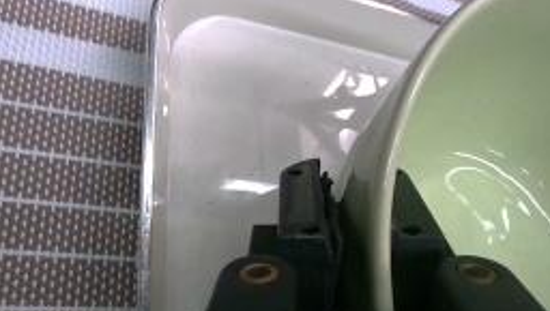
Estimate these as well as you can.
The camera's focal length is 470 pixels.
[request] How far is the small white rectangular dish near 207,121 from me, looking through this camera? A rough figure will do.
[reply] The depth of the small white rectangular dish near 207,121 is 143 millimetres.
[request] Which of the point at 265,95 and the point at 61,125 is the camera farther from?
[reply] Between the point at 61,125 and the point at 265,95, the one that lies farther from the camera is the point at 265,95.
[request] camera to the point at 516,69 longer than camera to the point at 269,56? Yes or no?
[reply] No
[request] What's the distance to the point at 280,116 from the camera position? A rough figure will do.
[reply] From the viewpoint of this photo, the point at 280,116 is 155 millimetres away.
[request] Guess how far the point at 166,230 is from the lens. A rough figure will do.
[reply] By my estimate, the point at 166,230 is 126 millimetres from the camera.
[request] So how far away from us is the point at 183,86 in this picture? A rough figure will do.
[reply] In this image, the depth of the point at 183,86 is roughly 144 millimetres.
